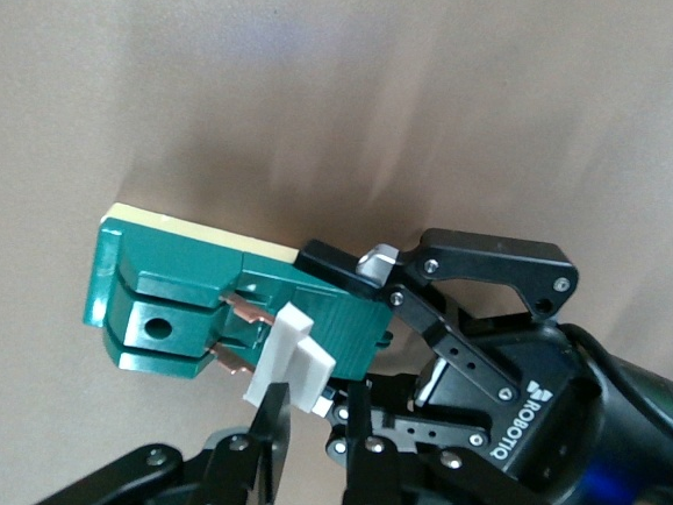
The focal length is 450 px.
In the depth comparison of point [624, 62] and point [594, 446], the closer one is point [594, 446].
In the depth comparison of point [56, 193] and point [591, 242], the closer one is point [56, 193].
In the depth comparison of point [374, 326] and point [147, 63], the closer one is point [147, 63].
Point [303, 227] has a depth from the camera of 0.195m.
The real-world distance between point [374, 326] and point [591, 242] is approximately 0.122m.
